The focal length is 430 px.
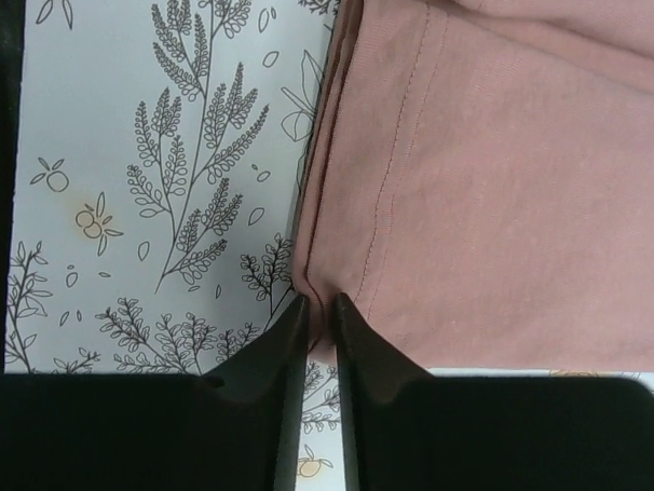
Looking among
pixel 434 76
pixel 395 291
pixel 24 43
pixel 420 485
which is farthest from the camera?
pixel 395 291

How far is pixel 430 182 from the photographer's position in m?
0.14

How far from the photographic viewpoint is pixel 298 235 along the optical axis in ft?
0.46

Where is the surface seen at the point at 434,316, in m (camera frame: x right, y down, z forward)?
(0.040, 0.027, 0.159)

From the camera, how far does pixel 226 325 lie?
0.487 ft

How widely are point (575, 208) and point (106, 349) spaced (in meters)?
0.18

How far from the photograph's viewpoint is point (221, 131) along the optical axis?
12.7cm

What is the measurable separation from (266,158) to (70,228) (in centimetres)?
6.2

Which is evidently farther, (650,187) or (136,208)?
(650,187)

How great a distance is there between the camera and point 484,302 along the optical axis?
0.16 metres

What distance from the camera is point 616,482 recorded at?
0.03 metres

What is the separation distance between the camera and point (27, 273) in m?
0.13

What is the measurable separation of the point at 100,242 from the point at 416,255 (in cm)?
10.3

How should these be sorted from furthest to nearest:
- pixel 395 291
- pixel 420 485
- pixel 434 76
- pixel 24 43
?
pixel 395 291 > pixel 434 76 > pixel 24 43 > pixel 420 485

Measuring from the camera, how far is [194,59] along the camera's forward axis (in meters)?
0.12

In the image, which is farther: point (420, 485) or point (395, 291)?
point (395, 291)

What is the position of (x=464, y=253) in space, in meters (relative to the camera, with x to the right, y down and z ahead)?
(0.050, 0.003, 0.154)

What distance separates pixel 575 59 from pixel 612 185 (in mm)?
51

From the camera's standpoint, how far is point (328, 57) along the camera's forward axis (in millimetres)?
127

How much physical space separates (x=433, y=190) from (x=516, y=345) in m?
0.08

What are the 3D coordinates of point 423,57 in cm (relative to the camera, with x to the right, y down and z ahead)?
(2.9, -5.7, 12.8)

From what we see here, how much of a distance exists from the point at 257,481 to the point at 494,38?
136mm
